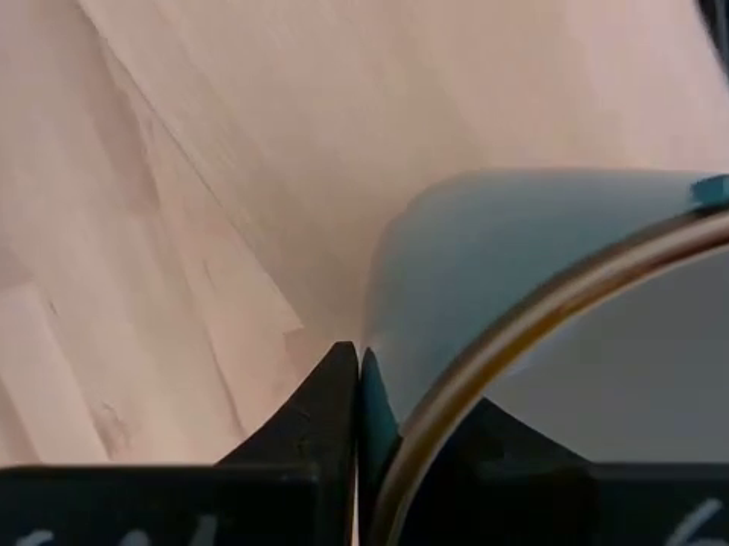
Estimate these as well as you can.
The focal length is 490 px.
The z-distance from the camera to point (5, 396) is 30.0 cm.
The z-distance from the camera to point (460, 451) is 6.5 cm.
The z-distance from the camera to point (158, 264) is 31.0 cm.
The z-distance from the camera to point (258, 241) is 17.9 cm.
